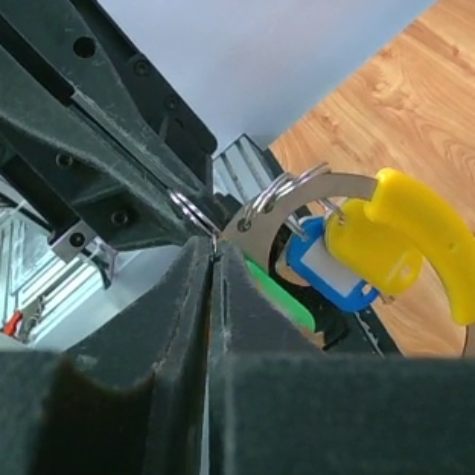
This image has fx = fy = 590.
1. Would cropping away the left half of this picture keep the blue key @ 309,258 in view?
Yes
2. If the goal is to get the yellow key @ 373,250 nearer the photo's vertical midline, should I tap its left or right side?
Right
